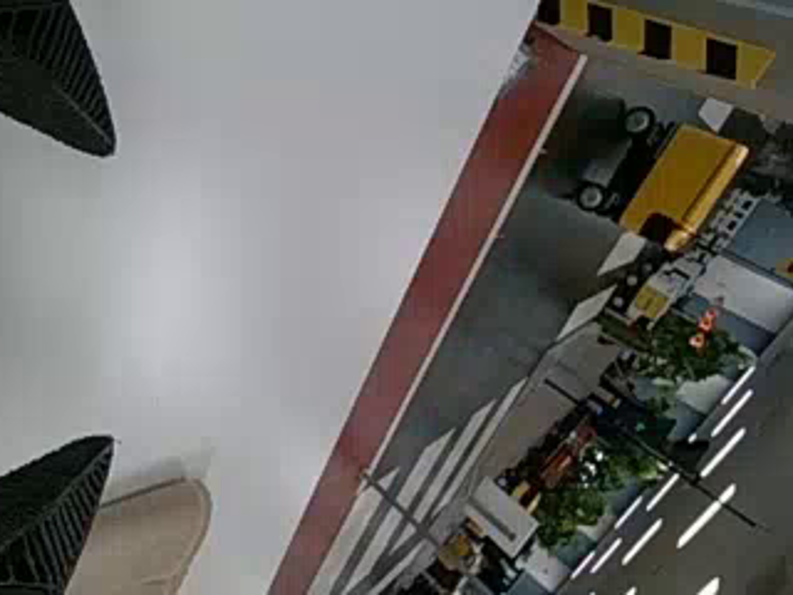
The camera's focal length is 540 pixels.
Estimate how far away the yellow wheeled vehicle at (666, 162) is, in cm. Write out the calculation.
Real span ~ 71.6 cm
Edge pixels: (633, 231), (685, 124)
Span in the image = sqrt((685 - 633)**2 + (231 - 124)**2) = 119 px
Distance = focal length * real span / span in the image = 540 * 71.6 / 119 = 324.9 cm
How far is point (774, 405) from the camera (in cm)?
771.2
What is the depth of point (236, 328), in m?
0.374
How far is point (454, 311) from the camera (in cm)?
319.2
